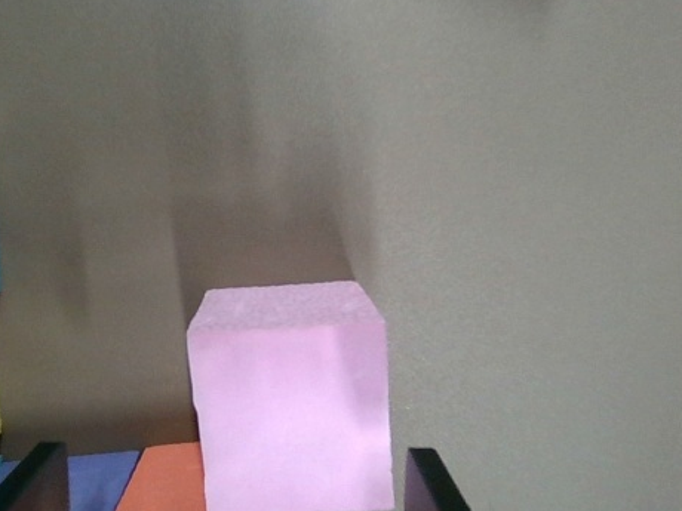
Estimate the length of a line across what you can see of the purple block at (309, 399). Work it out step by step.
True size ≈ 5.3 cm
Edges: (196, 407), (386, 394)
Size in the image = √((386 − 196)² + (407 − 394)²) = 190 px
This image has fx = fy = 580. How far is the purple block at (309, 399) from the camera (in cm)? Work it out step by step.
Depth = focal length × true size / size in the image = 580 × 5.3 / 190 = 16.2 cm
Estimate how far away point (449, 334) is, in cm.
22.9
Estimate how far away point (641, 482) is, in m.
0.241
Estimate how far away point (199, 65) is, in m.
0.211
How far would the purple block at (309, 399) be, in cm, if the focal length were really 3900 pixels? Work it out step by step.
Depth = focal length × true size / size in the image = 3900 × 5.3 / 190 = 108.8 cm
